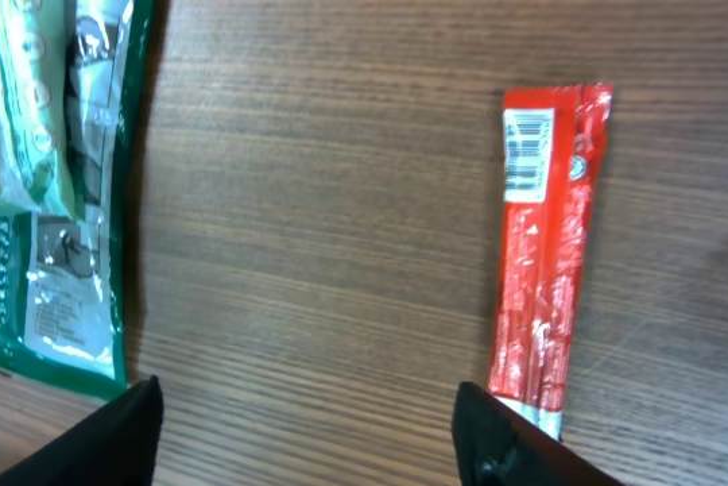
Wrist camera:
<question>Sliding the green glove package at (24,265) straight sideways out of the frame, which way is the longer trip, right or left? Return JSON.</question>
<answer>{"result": "right"}</answer>
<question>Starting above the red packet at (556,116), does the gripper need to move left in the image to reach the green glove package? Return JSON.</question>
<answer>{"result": "yes"}</answer>
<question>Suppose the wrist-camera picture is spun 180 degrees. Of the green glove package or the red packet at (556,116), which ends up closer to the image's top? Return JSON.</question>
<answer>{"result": "the green glove package"}</answer>
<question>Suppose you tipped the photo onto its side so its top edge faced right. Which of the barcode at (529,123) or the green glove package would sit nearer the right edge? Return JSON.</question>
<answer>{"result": "the barcode"}</answer>
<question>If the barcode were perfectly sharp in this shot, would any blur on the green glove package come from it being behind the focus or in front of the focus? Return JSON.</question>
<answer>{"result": "behind the focus"}</answer>
